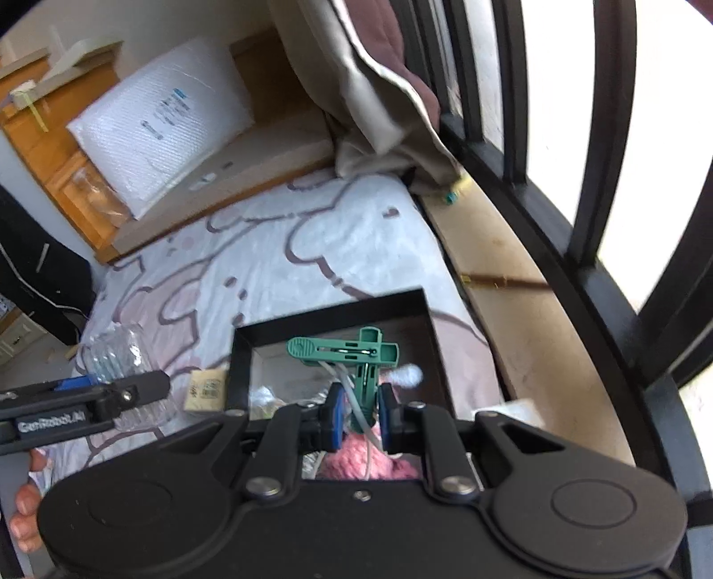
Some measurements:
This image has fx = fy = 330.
### Tell me if the surface at (98, 332) is nearer to the camera than 100 cm. (yes/no)
Yes

### How much is the distance from the surface at (224, 64) to the surface at (98, 332)? Tell me briefly.
Looks like 69.9 cm.

### The surface at (453, 72) and the surface at (407, 73): distance? Tell me briefly.
12.7 cm or so.

### Depth reading at the surface at (453, 72)? Tell me briefly.
The depth is 46.6 cm.

### Depth of the surface at (224, 64) from the viewer? Tell me briefly.
The depth is 61.6 cm.

### Between the surface at (628, 376) and the surface at (329, 316), how far is it? Tell me briefly.
Approximately 28.5 cm.

### Distance from camera: which is greater, the surface at (628, 376) or the surface at (329, 316)? Tell me briefly.
I think the surface at (329, 316).

### Compare the surface at (407, 73) with the surface at (453, 354): which one is closer to the camera? Tell me briefly.
The surface at (453, 354) is in front.

